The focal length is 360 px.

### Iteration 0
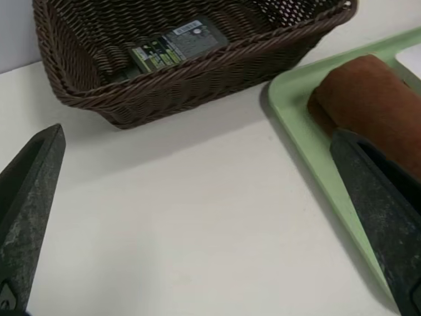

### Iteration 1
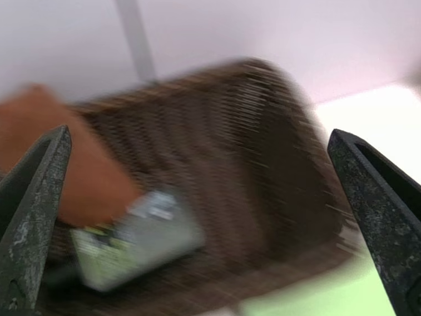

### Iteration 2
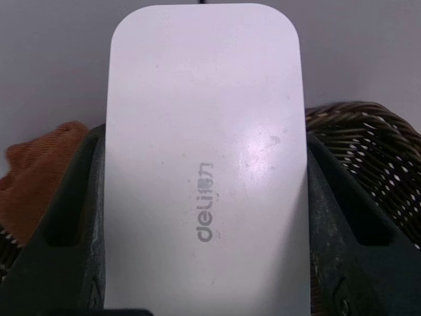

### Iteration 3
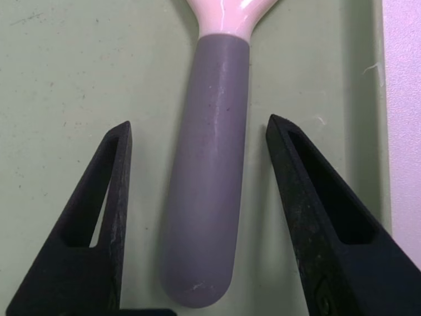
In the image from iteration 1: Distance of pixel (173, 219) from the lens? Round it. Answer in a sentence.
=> It's 0.32 meters away.
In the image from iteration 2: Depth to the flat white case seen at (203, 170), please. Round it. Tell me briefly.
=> Roughly 0.12 meters.
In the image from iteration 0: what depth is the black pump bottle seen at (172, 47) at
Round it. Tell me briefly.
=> Estimated at 0.39 meters.
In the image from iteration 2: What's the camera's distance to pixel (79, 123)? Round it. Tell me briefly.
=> Estimated at 0.24 meters.
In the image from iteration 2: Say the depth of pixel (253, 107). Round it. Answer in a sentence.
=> It's roughly 0.12 meters from the lens.
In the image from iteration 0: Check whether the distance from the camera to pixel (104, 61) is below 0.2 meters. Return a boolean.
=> false
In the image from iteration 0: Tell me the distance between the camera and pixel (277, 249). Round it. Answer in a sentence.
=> Pixel (277, 249) sits about 0.33 meters away.
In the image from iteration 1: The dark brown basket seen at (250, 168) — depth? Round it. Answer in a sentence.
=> The camera is 0.37 meters from the dark brown basket seen at (250, 168).
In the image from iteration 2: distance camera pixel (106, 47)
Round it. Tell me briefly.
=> Roughly 0.21 meters.
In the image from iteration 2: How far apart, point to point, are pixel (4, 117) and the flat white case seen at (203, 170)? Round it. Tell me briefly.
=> About 0.18 meters.
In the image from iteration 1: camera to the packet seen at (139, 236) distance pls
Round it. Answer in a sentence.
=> I'd estimate 0.31 meters.
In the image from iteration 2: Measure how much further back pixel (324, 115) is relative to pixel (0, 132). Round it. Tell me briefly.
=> About 0.04 meters further away.
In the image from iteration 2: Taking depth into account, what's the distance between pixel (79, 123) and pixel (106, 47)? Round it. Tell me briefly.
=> 0.06 meters
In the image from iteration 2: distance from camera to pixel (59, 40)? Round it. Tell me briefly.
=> Roughly 0.20 meters.
